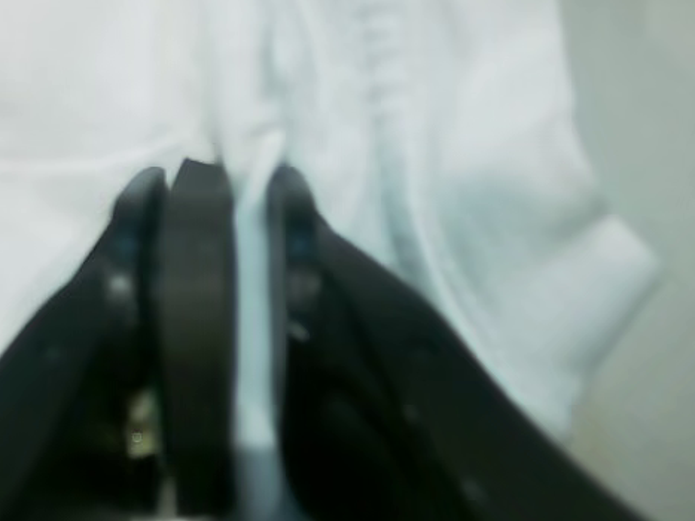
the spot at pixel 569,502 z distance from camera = 6 cm
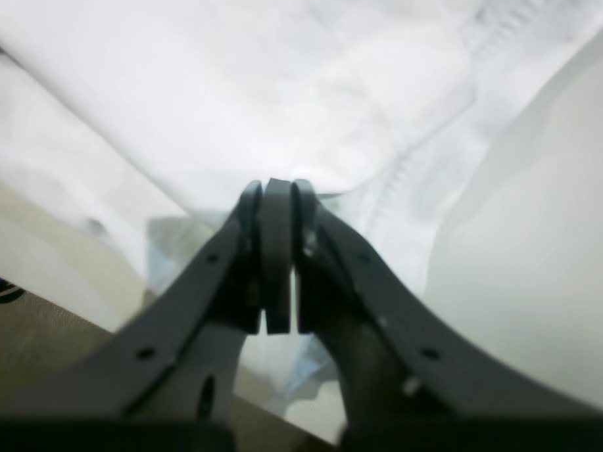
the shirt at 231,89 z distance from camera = 14 cm
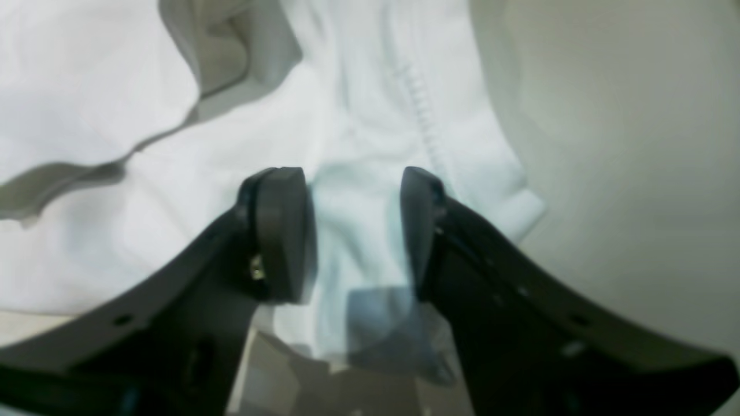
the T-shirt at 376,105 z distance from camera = 12 cm
